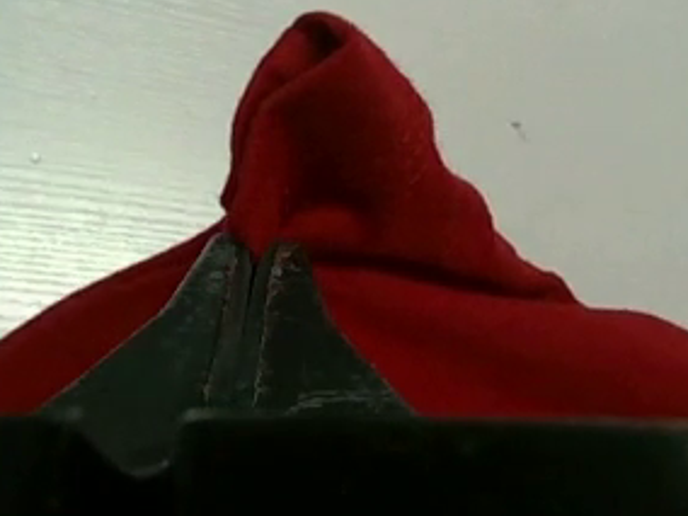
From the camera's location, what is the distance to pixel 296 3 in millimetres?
413

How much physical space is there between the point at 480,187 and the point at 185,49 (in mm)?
145

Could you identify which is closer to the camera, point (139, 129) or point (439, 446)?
point (439, 446)

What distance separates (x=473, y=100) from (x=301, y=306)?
0.34 meters

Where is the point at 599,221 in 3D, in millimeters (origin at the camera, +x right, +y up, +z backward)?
(119, 18, -453)

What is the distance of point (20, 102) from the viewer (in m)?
0.36

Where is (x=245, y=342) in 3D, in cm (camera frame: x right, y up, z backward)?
(-1.0, -0.9, -10.1)

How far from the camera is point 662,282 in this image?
18.13 inches

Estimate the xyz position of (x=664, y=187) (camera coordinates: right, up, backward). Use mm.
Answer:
(156, 35, -471)

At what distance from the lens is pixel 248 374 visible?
0.09 metres

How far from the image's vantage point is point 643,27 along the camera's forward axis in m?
0.48

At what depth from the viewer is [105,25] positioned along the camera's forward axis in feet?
1.24

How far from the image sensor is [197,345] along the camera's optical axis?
0.10 meters

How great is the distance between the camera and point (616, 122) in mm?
467

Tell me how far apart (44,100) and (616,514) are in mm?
360

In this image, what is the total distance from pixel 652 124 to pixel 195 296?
1.328 feet

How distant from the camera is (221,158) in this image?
0.39 metres

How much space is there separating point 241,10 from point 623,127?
0.648 ft

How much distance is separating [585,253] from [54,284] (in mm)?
238
